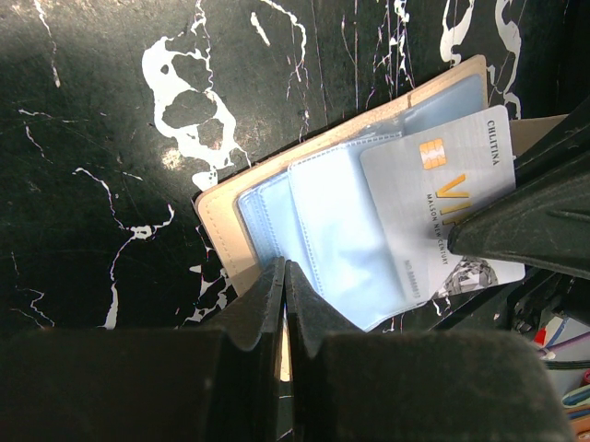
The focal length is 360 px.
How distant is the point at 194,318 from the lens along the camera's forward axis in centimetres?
14.4

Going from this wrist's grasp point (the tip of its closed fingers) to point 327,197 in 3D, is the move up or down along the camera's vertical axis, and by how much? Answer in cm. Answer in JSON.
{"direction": "up", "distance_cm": 2.9}

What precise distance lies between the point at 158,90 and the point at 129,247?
52 millimetres

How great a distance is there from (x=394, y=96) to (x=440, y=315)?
160 millimetres

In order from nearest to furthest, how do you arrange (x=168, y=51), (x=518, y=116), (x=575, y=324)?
(x=168, y=51), (x=518, y=116), (x=575, y=324)

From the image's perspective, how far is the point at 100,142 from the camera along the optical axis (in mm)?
106

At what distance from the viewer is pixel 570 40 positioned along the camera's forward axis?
0.688ft

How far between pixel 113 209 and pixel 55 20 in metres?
0.053

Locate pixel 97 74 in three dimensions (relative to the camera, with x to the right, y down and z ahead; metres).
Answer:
(-0.053, -0.042, 0.099)

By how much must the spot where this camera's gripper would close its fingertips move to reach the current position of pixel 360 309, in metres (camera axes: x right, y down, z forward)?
(0.037, 0.023, 0.023)

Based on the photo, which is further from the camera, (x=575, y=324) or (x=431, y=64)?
(x=575, y=324)

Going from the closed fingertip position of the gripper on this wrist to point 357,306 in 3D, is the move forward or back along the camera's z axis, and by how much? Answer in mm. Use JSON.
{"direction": "forward", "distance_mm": 22}

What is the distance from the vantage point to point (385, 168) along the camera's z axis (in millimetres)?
144

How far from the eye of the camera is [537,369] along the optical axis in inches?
1.26

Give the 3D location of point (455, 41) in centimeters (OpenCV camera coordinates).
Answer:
(7.8, -8.5, 16.6)

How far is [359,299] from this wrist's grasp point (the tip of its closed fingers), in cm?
4.4

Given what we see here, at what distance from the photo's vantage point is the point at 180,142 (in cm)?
11.8

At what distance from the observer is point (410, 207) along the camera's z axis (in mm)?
149

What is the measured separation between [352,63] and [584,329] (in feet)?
1.672

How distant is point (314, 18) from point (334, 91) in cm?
2.7

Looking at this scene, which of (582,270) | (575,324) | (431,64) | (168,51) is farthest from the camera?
(575,324)

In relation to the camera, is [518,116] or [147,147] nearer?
[147,147]

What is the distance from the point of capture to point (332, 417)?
0.032 metres

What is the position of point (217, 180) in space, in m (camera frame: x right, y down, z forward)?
(-0.025, -0.016, 0.129)

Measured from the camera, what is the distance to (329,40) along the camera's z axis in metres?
0.133
